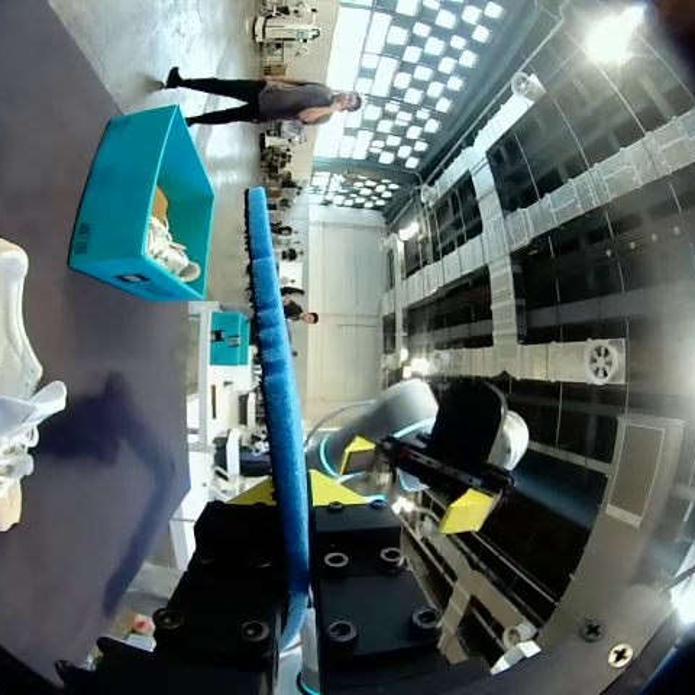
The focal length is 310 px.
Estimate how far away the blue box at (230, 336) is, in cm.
164.9
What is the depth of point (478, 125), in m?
5.172
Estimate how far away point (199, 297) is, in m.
0.677
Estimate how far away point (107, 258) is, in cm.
35.7
